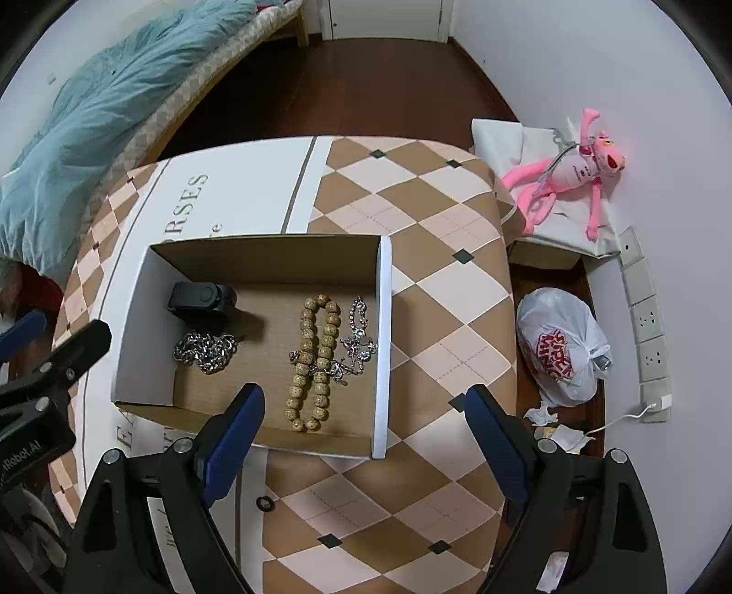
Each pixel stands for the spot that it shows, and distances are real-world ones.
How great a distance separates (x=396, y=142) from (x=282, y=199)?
14.5 cm

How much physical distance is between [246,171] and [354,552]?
38.3cm

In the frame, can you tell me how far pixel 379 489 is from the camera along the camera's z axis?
0.174 meters

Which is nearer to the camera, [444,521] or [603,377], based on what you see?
[444,521]

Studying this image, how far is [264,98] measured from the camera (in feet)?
3.431

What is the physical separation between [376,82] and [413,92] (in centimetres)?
20.6

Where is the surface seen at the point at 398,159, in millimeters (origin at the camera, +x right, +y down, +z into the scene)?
(37, -162, 269)

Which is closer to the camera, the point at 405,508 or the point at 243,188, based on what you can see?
the point at 405,508

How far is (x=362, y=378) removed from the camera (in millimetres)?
199

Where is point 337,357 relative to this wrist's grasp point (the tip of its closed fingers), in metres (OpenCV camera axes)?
(-0.020, -0.003, 0.075)

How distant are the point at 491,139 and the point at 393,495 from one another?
0.826 meters

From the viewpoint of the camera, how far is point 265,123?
38.00 inches

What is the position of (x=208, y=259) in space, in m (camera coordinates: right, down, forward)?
(-0.115, -0.039, 0.185)

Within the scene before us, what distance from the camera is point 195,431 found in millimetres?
129

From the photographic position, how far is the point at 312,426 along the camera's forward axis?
18.2 centimetres

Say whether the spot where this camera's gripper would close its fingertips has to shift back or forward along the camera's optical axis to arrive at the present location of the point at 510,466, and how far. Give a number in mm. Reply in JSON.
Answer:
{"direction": "back", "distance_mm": 62}

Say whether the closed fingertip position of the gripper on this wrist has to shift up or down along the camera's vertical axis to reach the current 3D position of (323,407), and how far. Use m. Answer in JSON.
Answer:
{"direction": "down", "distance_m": 0.033}

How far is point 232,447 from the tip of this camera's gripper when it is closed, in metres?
0.069

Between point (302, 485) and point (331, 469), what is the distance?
2.6cm

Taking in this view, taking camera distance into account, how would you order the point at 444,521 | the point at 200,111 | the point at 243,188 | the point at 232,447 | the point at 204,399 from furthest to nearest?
the point at 200,111
the point at 243,188
the point at 204,399
the point at 444,521
the point at 232,447

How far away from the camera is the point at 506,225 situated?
340 mm

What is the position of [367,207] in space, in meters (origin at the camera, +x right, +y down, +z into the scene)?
(0.003, -0.096, 0.248)

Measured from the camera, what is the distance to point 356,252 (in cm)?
17.4

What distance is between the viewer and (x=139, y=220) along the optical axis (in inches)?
10.30

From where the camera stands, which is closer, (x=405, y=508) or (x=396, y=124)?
(x=405, y=508)

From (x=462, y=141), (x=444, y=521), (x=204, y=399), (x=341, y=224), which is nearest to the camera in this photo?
(x=444, y=521)

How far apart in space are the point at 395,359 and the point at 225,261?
0.475 ft
